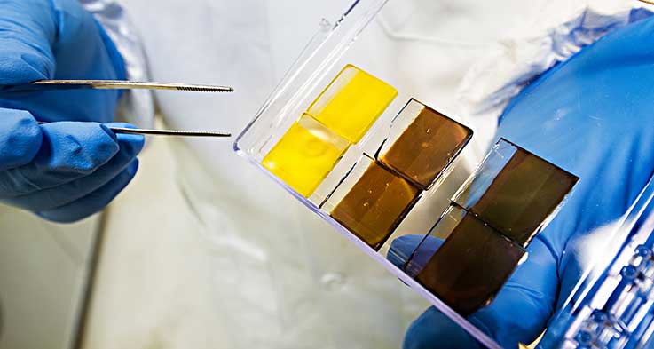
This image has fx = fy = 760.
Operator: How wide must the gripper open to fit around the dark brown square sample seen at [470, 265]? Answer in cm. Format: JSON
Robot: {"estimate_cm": 2.4}
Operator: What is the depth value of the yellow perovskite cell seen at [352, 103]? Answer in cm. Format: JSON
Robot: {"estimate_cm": 27.1}
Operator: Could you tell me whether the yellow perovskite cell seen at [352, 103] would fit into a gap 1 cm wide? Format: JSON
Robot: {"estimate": false}
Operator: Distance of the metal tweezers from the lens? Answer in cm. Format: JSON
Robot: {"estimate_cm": 26.6}
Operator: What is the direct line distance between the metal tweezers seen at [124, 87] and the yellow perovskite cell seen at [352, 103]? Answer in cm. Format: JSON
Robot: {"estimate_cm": 8.1}
